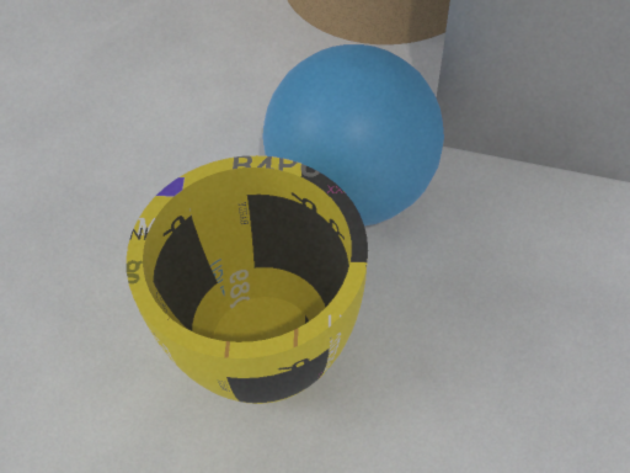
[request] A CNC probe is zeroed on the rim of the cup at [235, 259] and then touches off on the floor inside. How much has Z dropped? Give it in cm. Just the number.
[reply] 6.0
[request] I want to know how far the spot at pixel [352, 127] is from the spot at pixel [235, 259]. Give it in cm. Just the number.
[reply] 6.3
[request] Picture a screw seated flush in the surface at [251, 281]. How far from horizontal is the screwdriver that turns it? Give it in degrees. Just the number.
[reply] 23
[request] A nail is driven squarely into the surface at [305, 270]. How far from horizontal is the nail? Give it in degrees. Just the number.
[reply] 18
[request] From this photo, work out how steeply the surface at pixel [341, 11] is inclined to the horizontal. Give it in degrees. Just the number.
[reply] 88
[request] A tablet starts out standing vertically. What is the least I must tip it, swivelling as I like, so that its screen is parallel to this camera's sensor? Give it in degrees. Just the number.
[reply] 56
